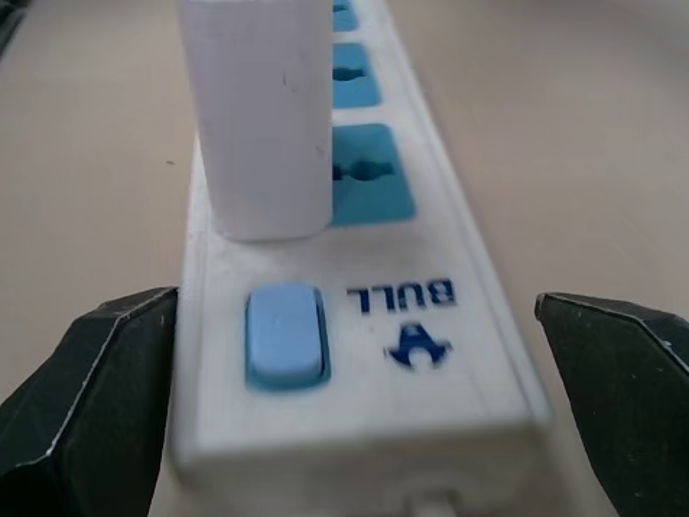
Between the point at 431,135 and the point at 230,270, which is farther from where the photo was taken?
the point at 431,135

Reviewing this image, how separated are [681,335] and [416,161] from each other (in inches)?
2.66

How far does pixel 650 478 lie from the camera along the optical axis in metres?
0.074

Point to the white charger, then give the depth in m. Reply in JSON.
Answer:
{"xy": [256, 94], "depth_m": 0.090}

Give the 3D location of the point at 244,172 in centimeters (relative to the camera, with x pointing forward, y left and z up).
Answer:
(9.8, 1.7, 1.5)

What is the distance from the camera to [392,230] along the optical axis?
0.363 ft

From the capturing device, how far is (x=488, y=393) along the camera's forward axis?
0.288 ft

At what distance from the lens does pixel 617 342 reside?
80mm

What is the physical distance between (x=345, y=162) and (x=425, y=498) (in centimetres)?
6.9

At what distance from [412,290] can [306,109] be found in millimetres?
36

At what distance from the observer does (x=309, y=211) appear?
103 mm

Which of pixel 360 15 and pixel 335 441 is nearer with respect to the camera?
pixel 335 441

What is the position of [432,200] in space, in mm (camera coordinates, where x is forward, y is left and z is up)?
(118, -18, 12)

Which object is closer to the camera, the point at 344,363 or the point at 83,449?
the point at 83,449

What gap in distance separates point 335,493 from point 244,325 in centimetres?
3.0

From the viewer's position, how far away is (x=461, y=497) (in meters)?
0.092

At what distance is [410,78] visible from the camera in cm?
15.2

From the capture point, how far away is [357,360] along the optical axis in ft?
0.301
